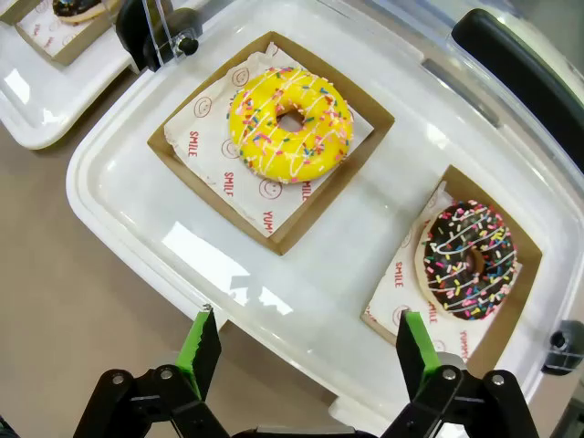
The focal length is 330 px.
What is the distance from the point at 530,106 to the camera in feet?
0.253

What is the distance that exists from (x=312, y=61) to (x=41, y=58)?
293 millimetres

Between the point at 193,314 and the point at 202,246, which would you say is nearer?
the point at 193,314

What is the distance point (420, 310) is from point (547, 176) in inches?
8.81

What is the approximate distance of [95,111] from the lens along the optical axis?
253 mm

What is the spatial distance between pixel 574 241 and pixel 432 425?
352mm

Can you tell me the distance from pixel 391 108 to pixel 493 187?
0.127 m

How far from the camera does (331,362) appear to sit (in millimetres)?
235

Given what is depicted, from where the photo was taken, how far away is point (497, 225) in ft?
0.760

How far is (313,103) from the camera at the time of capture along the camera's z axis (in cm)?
23.6

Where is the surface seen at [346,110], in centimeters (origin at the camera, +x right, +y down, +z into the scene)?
(4.2, -9.0, 24.5)

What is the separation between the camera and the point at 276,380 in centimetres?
23.8

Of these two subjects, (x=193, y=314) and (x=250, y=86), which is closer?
(x=193, y=314)

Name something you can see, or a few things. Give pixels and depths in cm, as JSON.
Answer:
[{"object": "chocolate sprinkled donut", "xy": [467, 260], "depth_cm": 22.5}, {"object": "yellow sprinkled donut", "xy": [291, 126], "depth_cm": 24.6}]

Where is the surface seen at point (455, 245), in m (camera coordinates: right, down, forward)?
(0.119, 0.014, 0.222)

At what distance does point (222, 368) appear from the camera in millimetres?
235

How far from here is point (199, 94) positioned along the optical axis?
0.774ft
